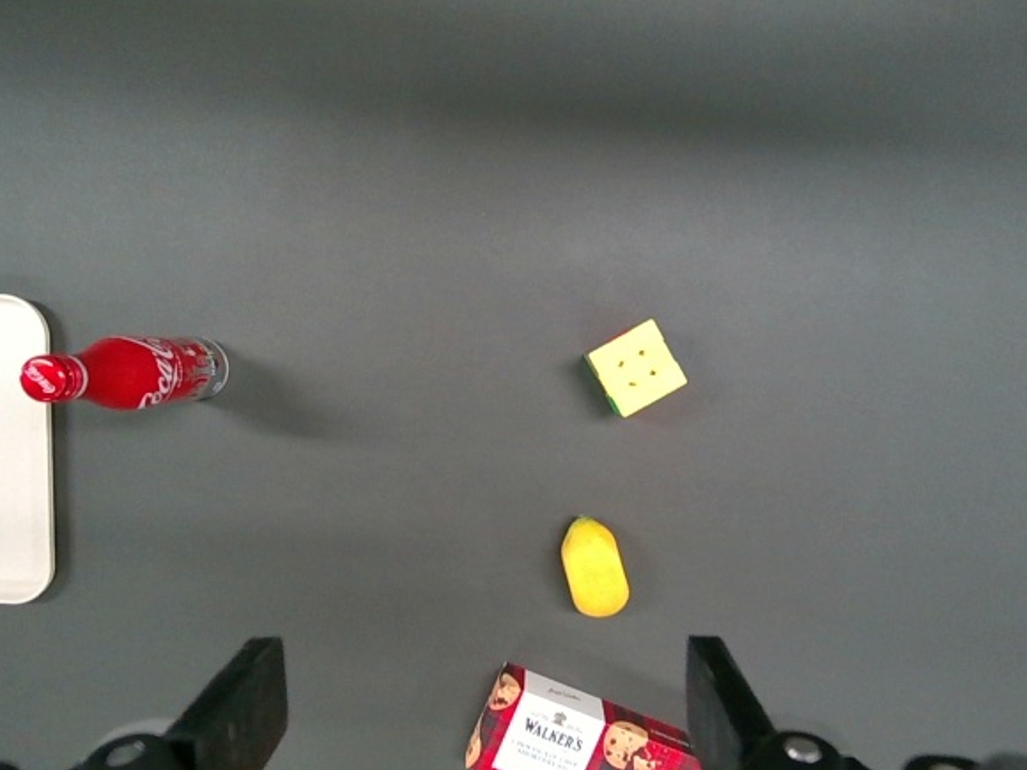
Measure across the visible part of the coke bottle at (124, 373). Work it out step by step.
Physical span ≈ 4.6 cm
Endpoints: (124, 337), (124, 409)
Apparent span = 409 - 337 = 72 px
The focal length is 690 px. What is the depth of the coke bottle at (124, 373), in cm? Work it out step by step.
Depth = focal length * physical span / apparent span = 690 * 4.6 / 72 = 44.1 cm
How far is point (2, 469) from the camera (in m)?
0.58
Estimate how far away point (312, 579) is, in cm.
58.8
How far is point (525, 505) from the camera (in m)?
0.58
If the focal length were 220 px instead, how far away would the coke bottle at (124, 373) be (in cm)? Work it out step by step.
Depth = focal length * physical span / apparent span = 220 * 4.6 / 72 = 14.1 cm
